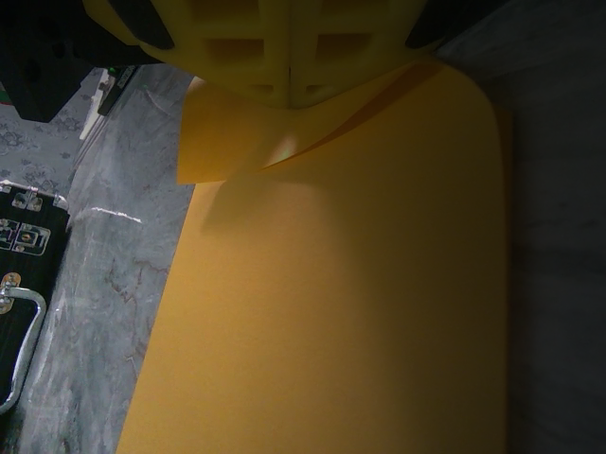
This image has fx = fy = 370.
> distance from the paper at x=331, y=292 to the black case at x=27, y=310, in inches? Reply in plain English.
Somewhere around 14.6 inches.
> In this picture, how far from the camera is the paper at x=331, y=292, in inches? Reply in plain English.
Estimated at 2.6 inches.
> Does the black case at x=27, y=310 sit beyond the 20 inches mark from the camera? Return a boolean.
False
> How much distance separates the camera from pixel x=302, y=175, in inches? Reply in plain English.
Approximately 3.3 inches.
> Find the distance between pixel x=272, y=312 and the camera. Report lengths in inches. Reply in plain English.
It's about 3.0 inches away.
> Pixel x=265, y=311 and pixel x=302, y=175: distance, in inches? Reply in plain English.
Around 1.2 inches.
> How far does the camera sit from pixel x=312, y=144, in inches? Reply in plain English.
It's about 3.3 inches away.
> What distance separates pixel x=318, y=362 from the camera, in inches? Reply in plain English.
Its depth is about 2.5 inches.
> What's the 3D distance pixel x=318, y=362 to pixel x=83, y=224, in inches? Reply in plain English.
About 12.5 inches apart.
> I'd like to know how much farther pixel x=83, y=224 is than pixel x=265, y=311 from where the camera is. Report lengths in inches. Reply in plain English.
9.4 inches behind.
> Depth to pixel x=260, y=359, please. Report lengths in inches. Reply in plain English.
Approximately 3.0 inches.
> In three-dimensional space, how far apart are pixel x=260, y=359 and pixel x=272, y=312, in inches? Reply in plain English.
Just about 0.4 inches.
